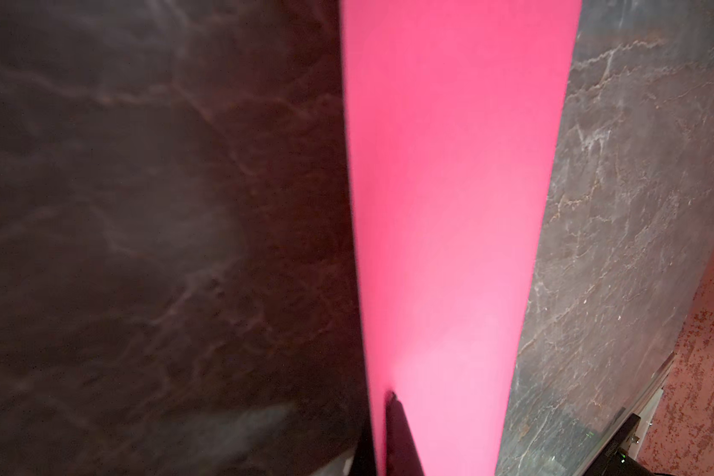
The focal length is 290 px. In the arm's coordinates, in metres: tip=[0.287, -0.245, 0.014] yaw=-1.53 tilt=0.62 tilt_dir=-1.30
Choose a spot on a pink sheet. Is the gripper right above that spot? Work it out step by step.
Pink sheet: pixel (455, 70)
Where the gripper would land: (381, 409)
Gap right in the image ≈ 0.022 m
Gap up in the image ≈ 0.096 m
Image right, in the arm's axes = (cos(yaw), sin(yaw)) = (cos(-1.53), sin(-1.53)) = (0.041, -0.999)
Image up, in the arm's axes = (-sin(yaw), cos(yaw)) = (0.999, 0.041)
Move = gap right × image right + gap up × image up = 0.022 × (0.041, -0.999) + 0.096 × (0.999, 0.041) = (0.097, -0.018) m
Target = tip + move = (0.287, -0.245) + (0.097, -0.018) = (0.384, -0.263) m
Length of the move = √(0.097² + (-0.018)²) = 0.099 m
Lined up (within 0.02 m)? 0.099 ≥ 0.02, so no
